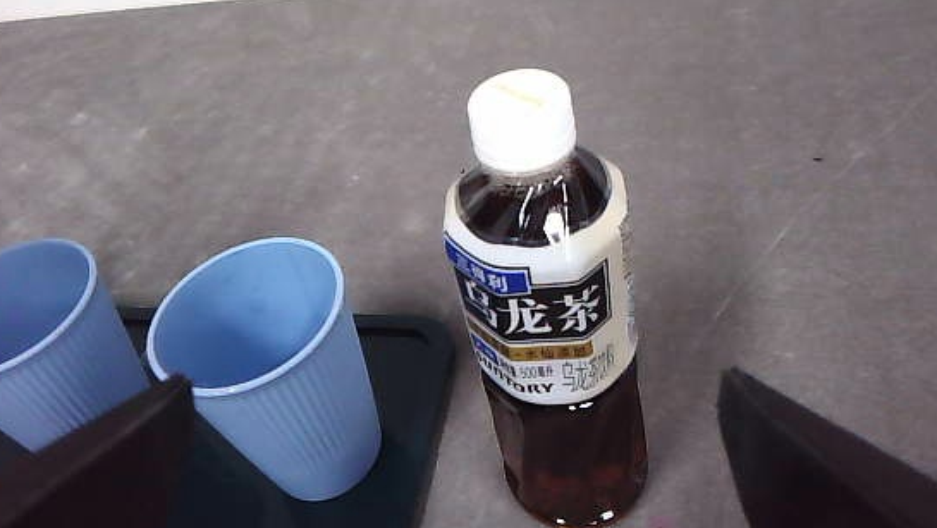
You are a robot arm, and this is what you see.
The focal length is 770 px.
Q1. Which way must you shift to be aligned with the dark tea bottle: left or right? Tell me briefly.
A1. Confirmed: right.

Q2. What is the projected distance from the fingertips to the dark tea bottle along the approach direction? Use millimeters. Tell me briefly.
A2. I'd say 105 mm.

